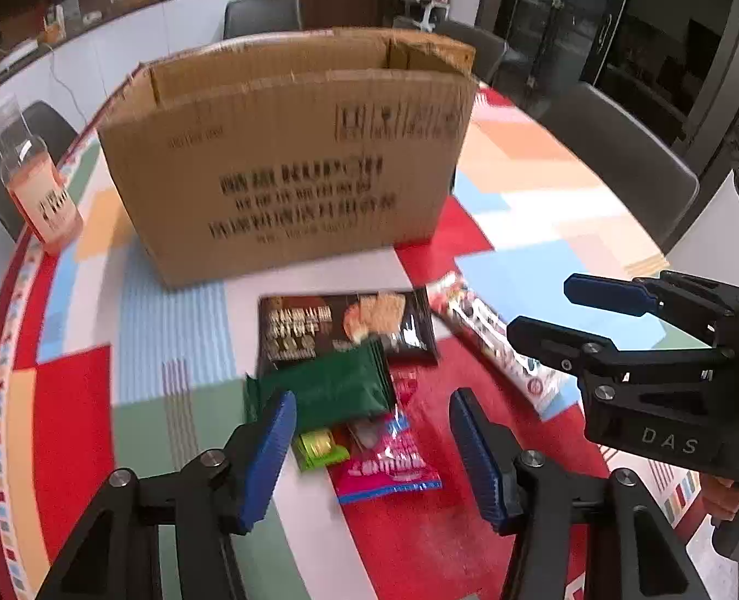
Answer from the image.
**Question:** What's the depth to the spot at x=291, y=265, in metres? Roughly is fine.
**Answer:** Maybe 0.27 metres.

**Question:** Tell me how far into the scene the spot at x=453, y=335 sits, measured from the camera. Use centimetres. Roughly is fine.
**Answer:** Roughly 24 centimetres.

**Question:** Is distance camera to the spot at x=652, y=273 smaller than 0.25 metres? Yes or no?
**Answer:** no

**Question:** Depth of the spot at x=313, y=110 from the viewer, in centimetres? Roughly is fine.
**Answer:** I'd estimate 16 centimetres.

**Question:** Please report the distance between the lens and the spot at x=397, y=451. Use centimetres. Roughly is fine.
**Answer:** It's 17 centimetres away.

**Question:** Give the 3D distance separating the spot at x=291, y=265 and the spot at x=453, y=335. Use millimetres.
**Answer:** approx 139 millimetres

